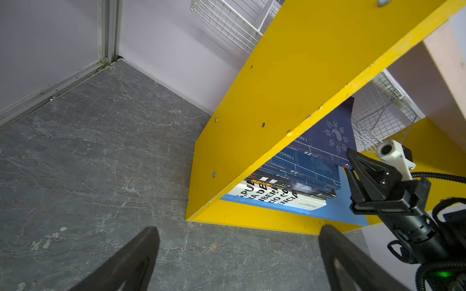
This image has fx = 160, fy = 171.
how far forward must the claw go to be level with the top navy book -> It's 17.4 centimetres.
Sideways, where's the top navy book compared to the fingertips? -> About 14.9 centimetres to the right, I think.
